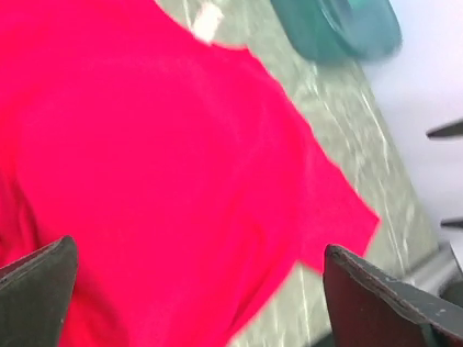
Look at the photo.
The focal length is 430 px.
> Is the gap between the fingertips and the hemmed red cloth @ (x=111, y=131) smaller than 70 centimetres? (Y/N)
Y
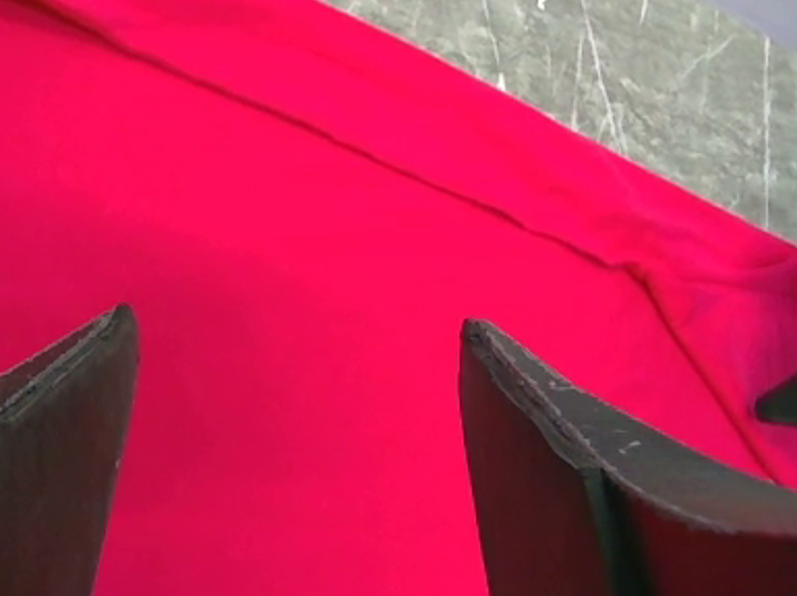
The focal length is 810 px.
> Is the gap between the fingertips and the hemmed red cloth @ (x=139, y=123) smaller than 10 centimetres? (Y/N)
N
